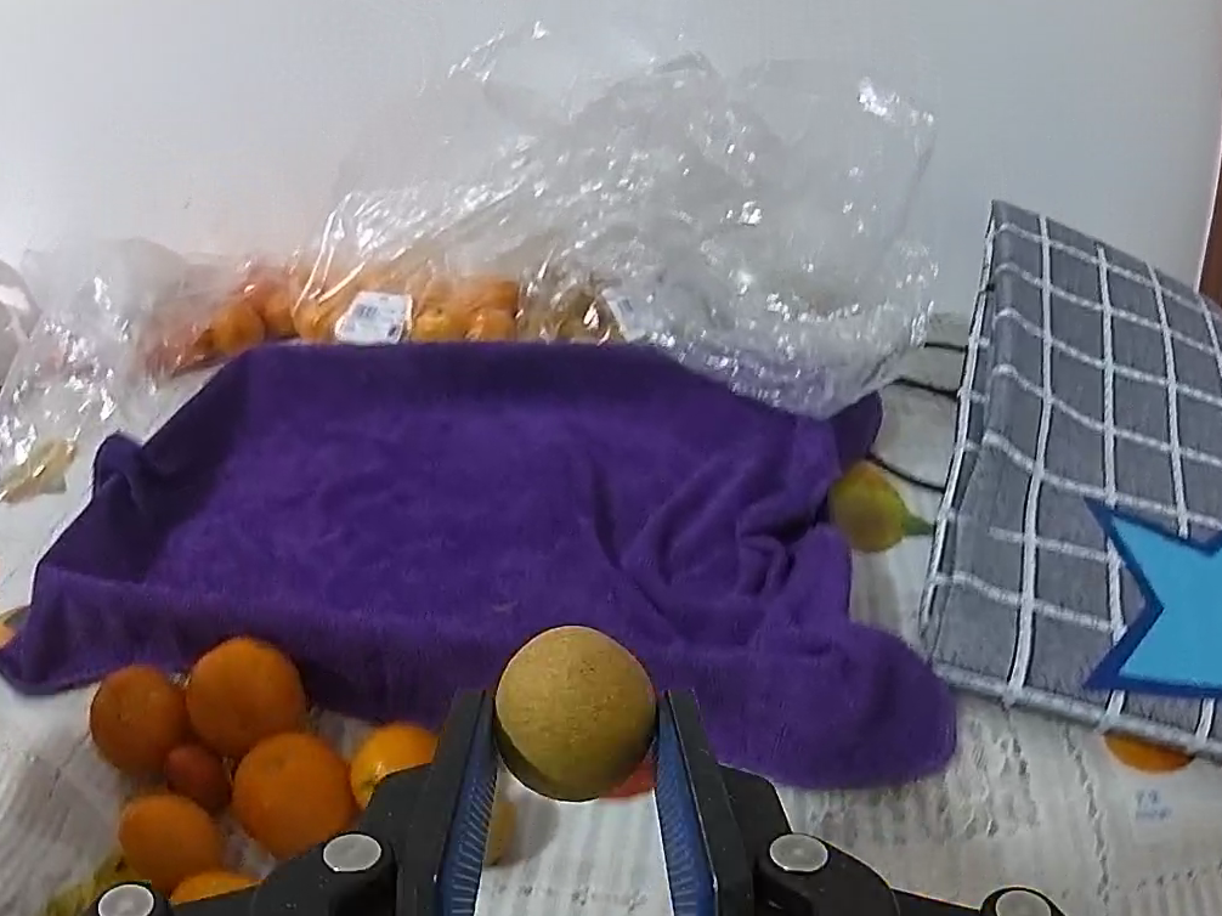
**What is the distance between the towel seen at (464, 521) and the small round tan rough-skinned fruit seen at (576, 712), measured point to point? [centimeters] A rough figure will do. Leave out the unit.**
23

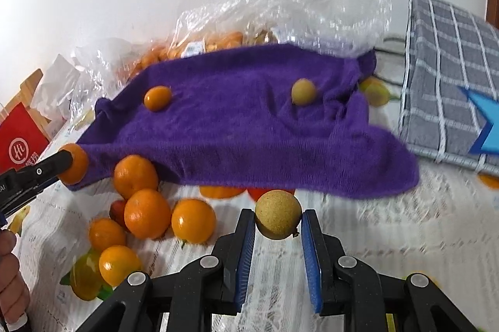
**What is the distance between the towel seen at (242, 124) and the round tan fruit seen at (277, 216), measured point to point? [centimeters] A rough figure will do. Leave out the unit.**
15

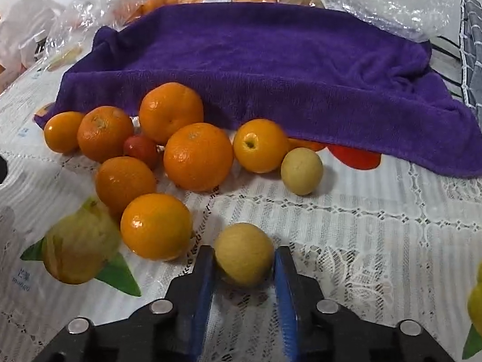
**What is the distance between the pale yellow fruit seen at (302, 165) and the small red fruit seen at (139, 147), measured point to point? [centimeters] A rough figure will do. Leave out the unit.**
10

